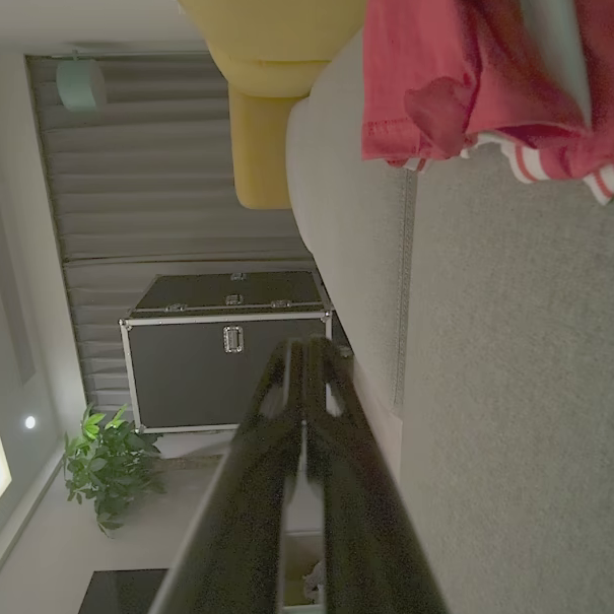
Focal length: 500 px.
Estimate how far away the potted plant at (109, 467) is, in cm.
349.4
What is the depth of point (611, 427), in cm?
16.0
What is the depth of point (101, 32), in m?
2.61
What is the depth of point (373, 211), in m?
0.62
